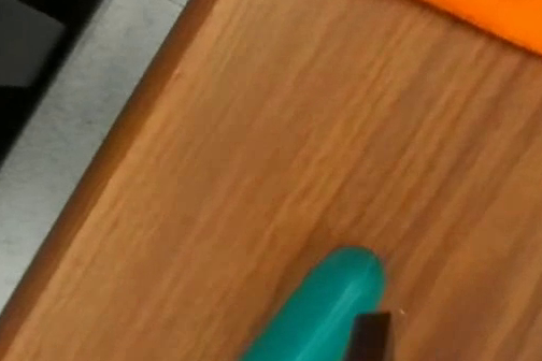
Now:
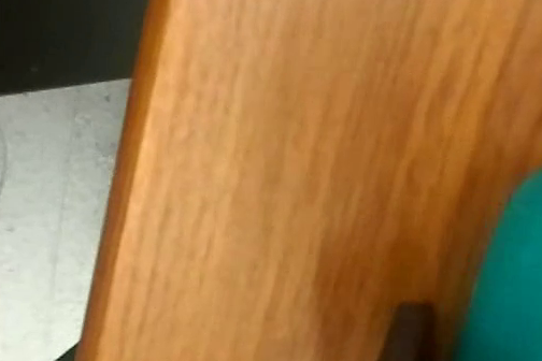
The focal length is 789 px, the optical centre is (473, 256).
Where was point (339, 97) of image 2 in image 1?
[242, 181]
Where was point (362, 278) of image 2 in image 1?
[227, 290]
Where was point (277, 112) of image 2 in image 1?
[202, 181]
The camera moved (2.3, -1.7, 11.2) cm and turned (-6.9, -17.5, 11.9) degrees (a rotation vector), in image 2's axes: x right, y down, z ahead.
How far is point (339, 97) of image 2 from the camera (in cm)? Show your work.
Match in image 1: (242, 181)
Lens distortion: small
Without the rotation = (242, 181) rotated by (6.9, 17.5, -11.9) degrees = (466, 113)
Parallax in x = 466 - 339 = 127 px
Pixels from centre = 466 - 473 = -7 px
Depth = (focal length * move right - pixels from centre * move ahead) / parallax = (789 * 2.3 - (-7) * 11.2) / 127 = (1814.7 - (-78.4)) / 127 = 1893.1 / 127 = 14.9 cm
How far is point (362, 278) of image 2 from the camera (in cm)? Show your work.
Match in image 1: (227, 290)
Lens distortion: small
Without the rotation = (227, 290) rotated by (6.9, 17.5, -11.9) degrees = (476, 219)
Parallax in x = 476 - 362 = 114 px
Pixels from centre = 476 - 473 = 3 px
Depth = (focal length * move right - pixels from centre * move ahead) / parallax = (789 * 2.3 - 3 * 11.2) / 114 = (1814.7 - 33.6) / 114 = 1781.1 / 114 = 15.6 cm
